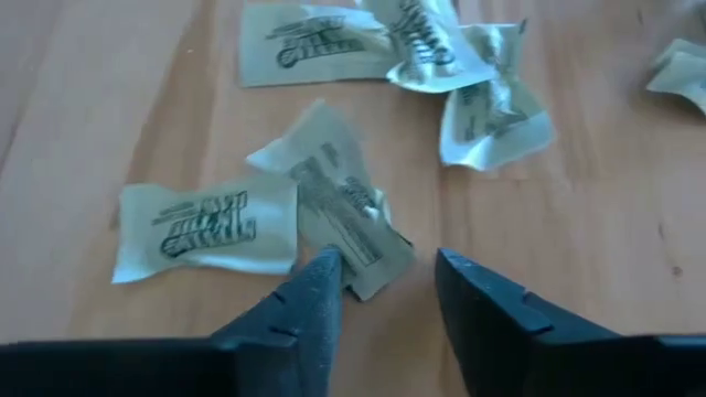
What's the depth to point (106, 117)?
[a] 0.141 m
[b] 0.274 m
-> a
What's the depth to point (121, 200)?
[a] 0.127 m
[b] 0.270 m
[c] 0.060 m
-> a
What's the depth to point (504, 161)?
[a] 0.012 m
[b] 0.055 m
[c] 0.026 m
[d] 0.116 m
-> d
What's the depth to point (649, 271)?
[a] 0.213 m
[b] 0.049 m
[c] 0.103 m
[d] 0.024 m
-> c
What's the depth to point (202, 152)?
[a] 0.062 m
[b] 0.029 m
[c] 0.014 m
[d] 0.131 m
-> d
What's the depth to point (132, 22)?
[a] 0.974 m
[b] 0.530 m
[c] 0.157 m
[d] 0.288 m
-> c
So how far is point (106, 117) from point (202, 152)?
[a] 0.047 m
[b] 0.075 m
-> a
